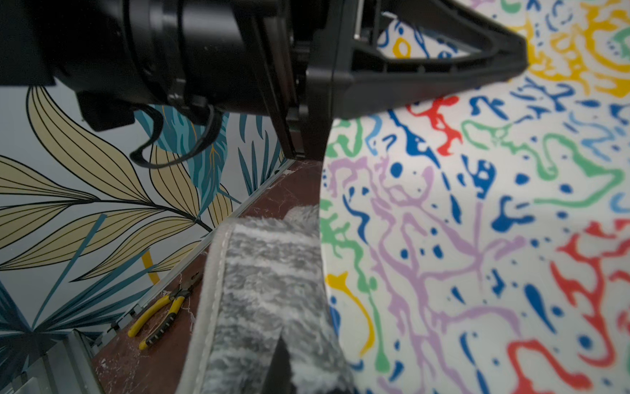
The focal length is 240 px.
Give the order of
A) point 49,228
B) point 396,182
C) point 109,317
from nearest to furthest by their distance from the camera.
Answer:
point 396,182 < point 49,228 < point 109,317

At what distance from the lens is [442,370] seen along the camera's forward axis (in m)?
0.072

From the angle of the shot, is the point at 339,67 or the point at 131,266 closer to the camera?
the point at 339,67

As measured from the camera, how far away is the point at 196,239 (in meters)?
0.563

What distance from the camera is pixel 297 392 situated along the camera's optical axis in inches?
2.49

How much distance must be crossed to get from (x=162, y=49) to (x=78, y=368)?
0.517m

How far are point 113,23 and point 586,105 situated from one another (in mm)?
182

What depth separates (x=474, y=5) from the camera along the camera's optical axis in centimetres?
11.4

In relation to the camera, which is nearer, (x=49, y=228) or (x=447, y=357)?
(x=447, y=357)

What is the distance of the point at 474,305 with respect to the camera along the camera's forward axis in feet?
0.258

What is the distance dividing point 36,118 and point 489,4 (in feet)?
1.600

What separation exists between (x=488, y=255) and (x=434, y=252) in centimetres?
1.7

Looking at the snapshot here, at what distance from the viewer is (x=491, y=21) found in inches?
4.16

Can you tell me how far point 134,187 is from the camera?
424 mm

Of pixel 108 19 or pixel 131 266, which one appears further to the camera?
pixel 131 266

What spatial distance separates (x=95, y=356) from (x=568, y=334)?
56.4 centimetres

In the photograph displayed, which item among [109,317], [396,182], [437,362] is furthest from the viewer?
[109,317]

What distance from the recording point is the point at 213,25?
90mm

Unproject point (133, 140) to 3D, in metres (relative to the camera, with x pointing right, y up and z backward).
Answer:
(-0.312, 0.090, -0.403)

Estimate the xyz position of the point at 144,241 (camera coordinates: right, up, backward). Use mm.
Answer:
(-341, -83, -467)

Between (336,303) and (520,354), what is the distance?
53 millimetres

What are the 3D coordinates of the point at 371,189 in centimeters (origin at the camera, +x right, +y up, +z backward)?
(2.2, 0.3, -9.4)

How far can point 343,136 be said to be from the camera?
0.325 feet
